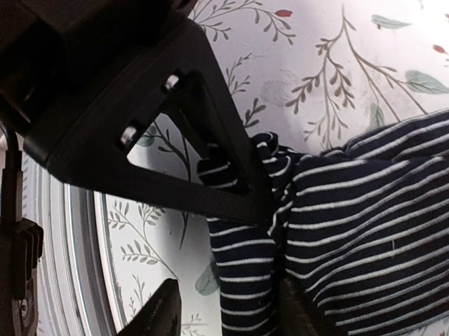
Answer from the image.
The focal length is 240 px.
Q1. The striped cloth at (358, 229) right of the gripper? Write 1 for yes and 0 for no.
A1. 1

